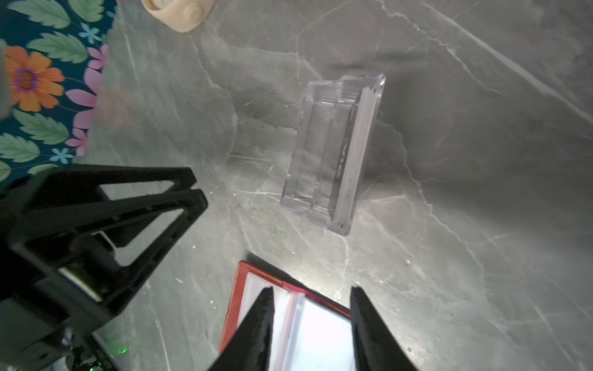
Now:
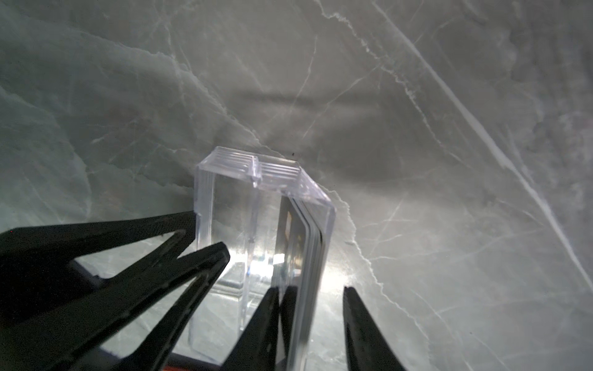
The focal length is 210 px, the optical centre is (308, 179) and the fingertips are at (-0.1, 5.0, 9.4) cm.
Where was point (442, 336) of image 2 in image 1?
[499, 267]
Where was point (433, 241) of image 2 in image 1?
[481, 164]
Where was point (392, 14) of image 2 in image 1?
[435, 5]
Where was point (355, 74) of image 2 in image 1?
[409, 44]
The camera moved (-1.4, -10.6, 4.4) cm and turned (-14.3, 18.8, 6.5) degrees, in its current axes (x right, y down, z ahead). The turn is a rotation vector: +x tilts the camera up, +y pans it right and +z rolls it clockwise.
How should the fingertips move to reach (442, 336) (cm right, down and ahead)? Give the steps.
Match in image 1: (499, 267)
Lens distortion: small
Corrected for the turn = (499, 267) rotated by (14.3, -18.8, -6.5) degrees = (397, 186)
Shift in y = 186 − 336 = -150 px
Pixels from centre = 186 − 179 = 7 px
Depth = (focal length × move down − pixels from centre × move ahead) / shift = (210 × (-10.6) − 7 × 4.4) / (-150) = (-2226 − 30.8) / (-150) = -2256.8 / (-150) = 15.0 cm
Right of the camera ≈ 9.5 cm
Down from the camera ≈ 10.5 cm
From the fingertips = (right, down, depth) − fingertips = (9.5, 10.5, 15.0) − (-0.1, 5.0, 9.4) = (9.6, 5.5, 5.6) cm
Between the fingers? no
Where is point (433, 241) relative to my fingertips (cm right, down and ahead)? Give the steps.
Match in image 1: (481, 164)
Lens distortion: small
Corrected for the turn = (481, 164) rotated by (14.3, -18.8, -6.5) degrees = (388, 103)
Shift in y = 103 − 241 = -138 px
Pixels from centre = 103 − 179 = -76 px
Depth = (focal length × move down − pixels from centre × move ahead) / shift = (210 × (-10.6) − (-76) × 4.4) / (-138) = (-2226 − (-334.4)) / (-138) = -1891.6 / (-138) = 13.7 cm
Right of the camera ≈ 8.1 cm
Down from the camera ≈ 3.8 cm
From the fingertips = (right, down, depth) − fingertips = (8.1, 3.8, 13.7) − (-0.1, 5.0, 9.4) = (8.2, -1.2, 4.3) cm
Between the fingers? no
